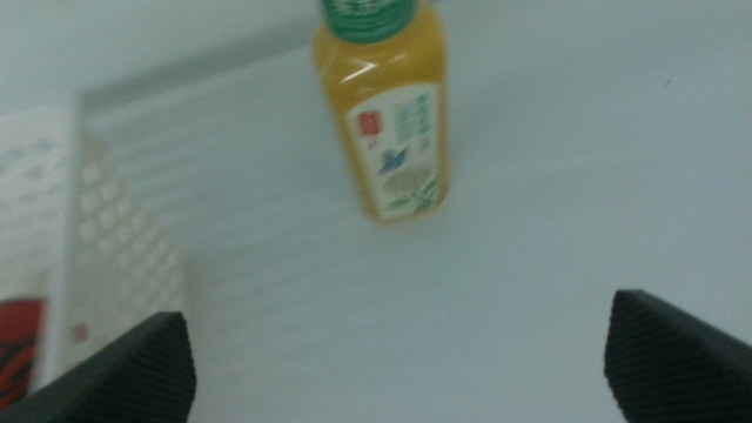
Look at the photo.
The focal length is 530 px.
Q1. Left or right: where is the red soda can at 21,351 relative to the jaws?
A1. left

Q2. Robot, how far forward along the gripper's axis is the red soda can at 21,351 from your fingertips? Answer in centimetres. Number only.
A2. 11.4

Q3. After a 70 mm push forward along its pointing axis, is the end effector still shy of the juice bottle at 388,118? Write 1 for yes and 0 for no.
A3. 1

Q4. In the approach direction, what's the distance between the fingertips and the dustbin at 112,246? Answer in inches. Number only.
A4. 5.0

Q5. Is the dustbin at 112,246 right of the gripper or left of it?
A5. left

